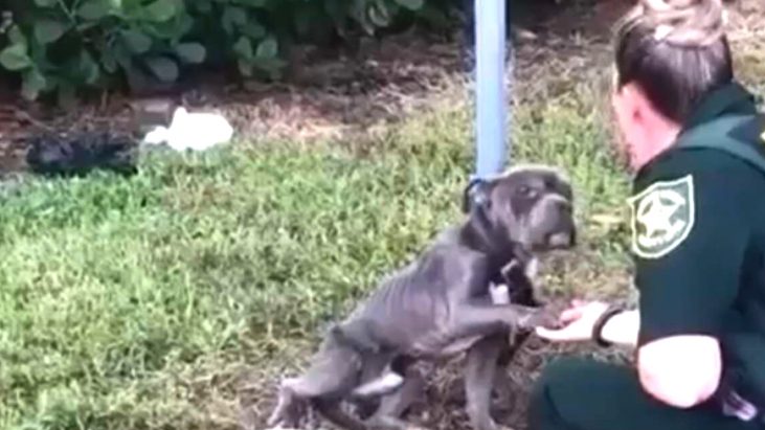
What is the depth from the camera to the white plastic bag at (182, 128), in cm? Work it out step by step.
Edge pixels: (154, 127), (229, 141)
True size parallel to the image plane ≈ 29.2 cm
Size in the image = √((229 − 154)² + (141 − 127)²) = 76 px
Focal length ≈ 2000 px
Distance = focal length × true size ÷ size in the image = 2000 × 29.2 ÷ 76 = 768.4 cm
